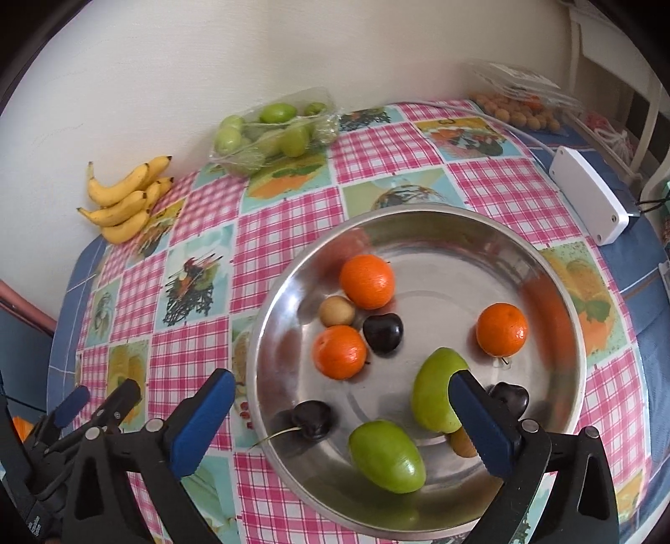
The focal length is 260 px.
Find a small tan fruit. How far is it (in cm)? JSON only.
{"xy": [336, 311], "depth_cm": 18.0}
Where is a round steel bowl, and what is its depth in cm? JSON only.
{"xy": [557, 301], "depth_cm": 13.3}
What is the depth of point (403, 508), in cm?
11.7
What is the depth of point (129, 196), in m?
0.31
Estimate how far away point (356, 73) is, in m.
0.30
